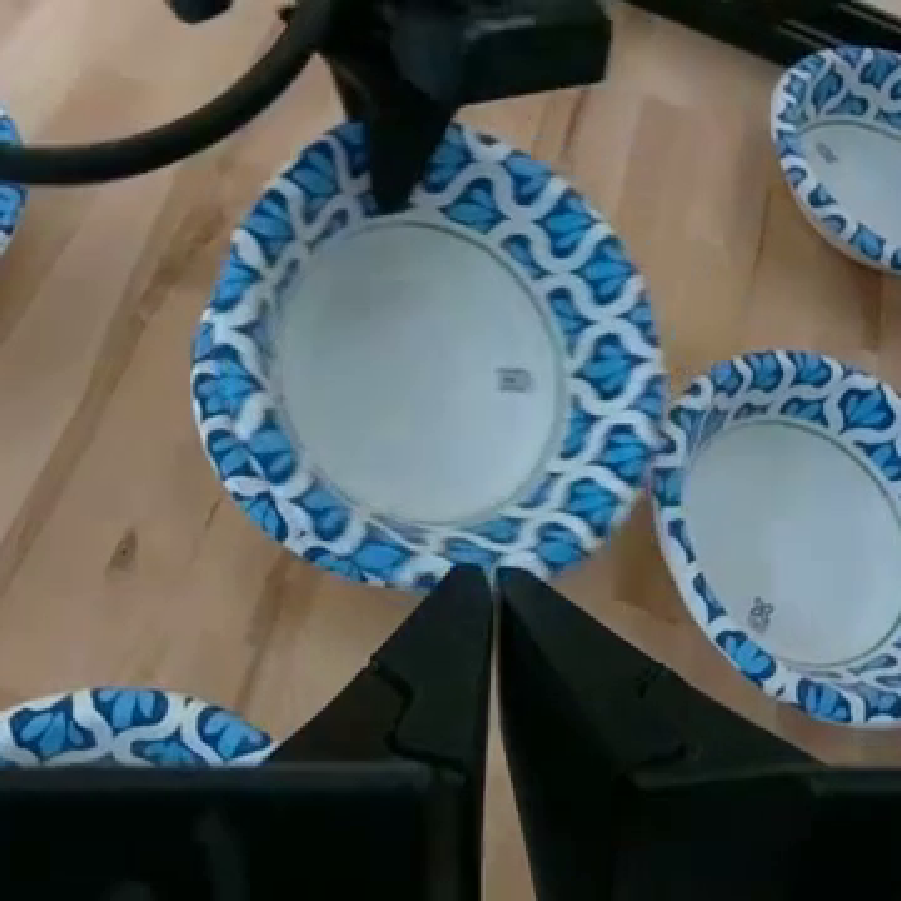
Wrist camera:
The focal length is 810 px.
**Question:** If the hand keeps moving straight where it points, how far until the fingertips are level with the bowl located at [429, 376]?
A) 26 cm B) 43 cm
**Answer:** A

